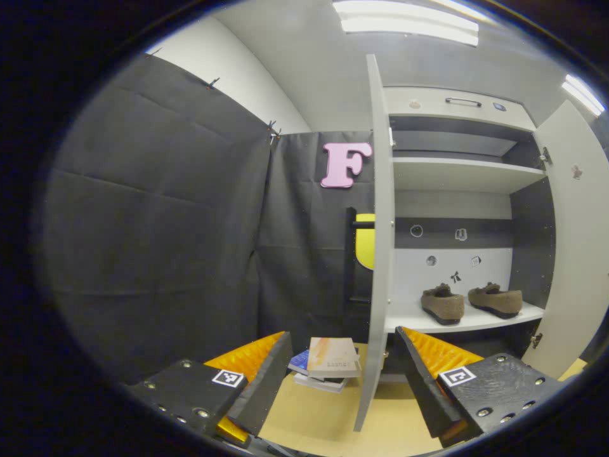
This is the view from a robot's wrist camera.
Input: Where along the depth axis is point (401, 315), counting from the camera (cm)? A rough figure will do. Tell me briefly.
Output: The depth of point (401, 315) is 50 cm.
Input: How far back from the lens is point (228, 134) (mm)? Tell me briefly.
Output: The distance from the camera to point (228, 134) is 999 mm.
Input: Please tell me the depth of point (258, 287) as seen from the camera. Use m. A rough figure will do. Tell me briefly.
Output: Looking through the camera, point (258, 287) is about 1.14 m away.
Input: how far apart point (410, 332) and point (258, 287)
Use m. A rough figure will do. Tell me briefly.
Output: The direct distance between point (410, 332) and point (258, 287) works out to 1.13 m.
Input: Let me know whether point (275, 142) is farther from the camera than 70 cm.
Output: Yes
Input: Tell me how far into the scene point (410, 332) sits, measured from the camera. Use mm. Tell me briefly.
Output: The depth of point (410, 332) is 118 mm.
